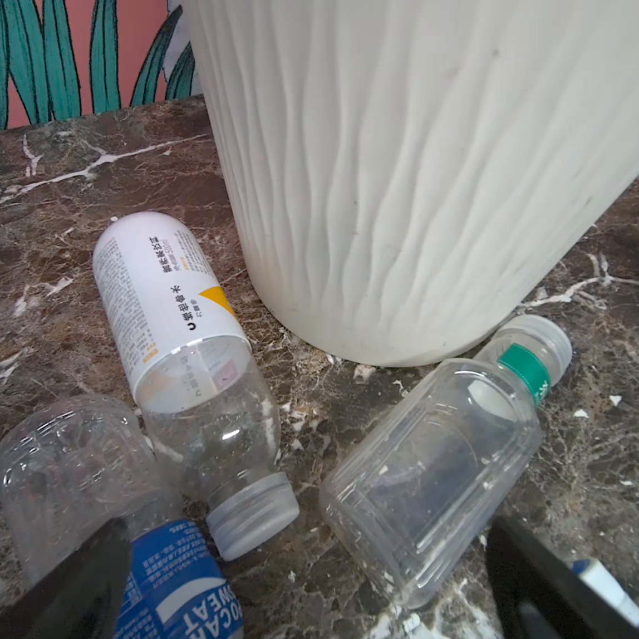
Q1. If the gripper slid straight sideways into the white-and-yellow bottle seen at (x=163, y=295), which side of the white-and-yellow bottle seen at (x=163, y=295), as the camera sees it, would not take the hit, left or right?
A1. left

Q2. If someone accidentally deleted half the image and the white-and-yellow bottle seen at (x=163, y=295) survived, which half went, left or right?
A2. right

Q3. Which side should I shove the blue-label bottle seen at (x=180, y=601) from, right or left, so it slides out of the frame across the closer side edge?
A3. right

